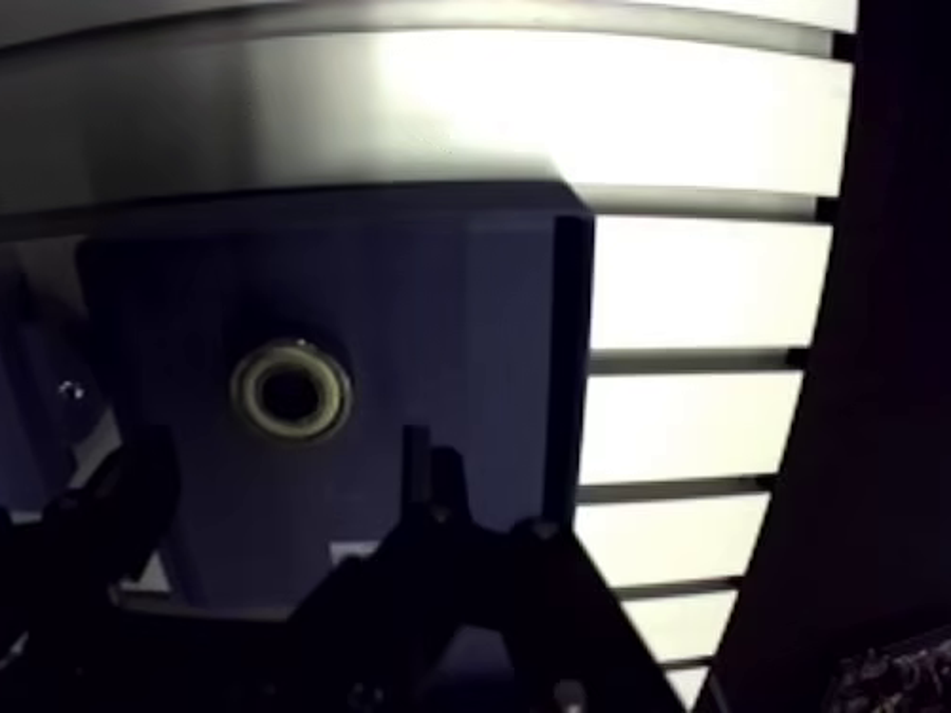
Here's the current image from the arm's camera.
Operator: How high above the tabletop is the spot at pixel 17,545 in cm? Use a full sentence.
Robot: Measured up from the tabletop, the spot at pixel 17,545 is at 9.8 cm.
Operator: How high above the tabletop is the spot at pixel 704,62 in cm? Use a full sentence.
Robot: Relative to the tabletop, the height of the spot at pixel 704,62 is 0.0 cm.
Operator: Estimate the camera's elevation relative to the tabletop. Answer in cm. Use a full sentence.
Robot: The lens's height over the tabletop is 18.8 cm.
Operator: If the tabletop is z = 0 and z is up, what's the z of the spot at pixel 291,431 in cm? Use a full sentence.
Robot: Relative to the tabletop, the height of the spot at pixel 291,431 is 1.7 cm.
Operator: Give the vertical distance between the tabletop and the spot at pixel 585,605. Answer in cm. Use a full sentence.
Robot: Measured up from the tabletop, the spot at pixel 585,605 is at 11.4 cm.
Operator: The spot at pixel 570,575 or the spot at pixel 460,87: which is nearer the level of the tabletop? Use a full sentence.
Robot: Of the spot at pixel 570,575 and the spot at pixel 460,87, the spot at pixel 460,87 is lower.
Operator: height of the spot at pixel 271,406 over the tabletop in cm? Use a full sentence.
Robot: Relative to the tabletop, the height of the spot at pixel 271,406 is 1.6 cm.
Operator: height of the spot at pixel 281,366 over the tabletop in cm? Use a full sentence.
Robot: Measured up from the tabletop, the spot at pixel 281,366 is at 1.6 cm.
